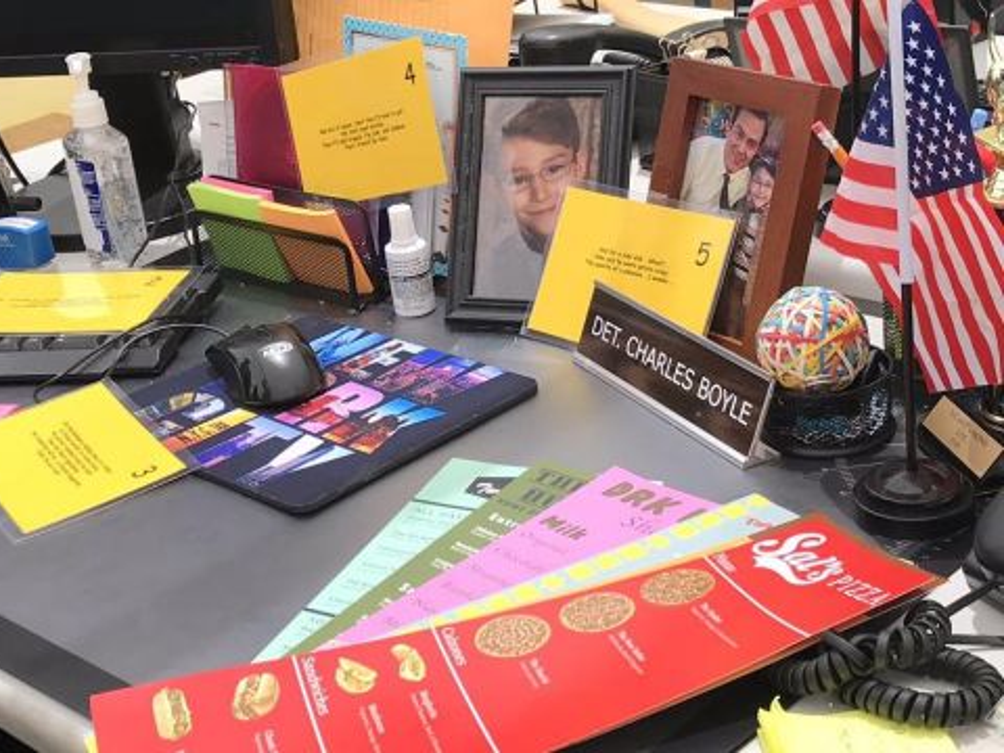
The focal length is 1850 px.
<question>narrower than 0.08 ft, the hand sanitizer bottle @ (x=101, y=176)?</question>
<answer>no</answer>
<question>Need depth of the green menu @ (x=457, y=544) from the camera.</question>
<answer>4.0 ft</answer>
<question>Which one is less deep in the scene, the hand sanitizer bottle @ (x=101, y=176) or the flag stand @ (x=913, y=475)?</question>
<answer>the flag stand</answer>
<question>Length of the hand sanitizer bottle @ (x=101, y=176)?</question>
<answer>0.7 ft</answer>
